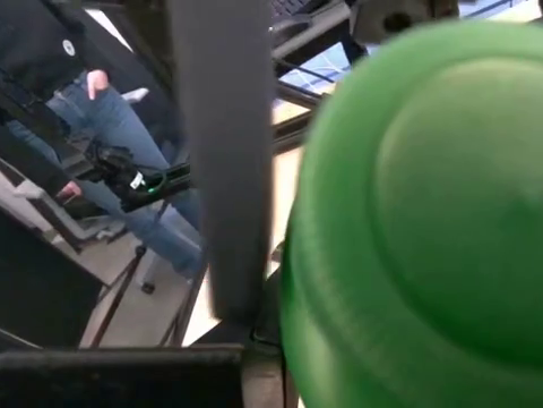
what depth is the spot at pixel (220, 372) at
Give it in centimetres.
4 cm
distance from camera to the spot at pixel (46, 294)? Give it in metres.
2.11 m
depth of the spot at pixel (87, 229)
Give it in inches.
81 in
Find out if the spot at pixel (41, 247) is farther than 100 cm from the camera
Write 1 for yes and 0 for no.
1
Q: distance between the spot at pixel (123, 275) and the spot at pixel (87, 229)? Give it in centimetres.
45 cm
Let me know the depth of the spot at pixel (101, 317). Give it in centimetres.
219 cm
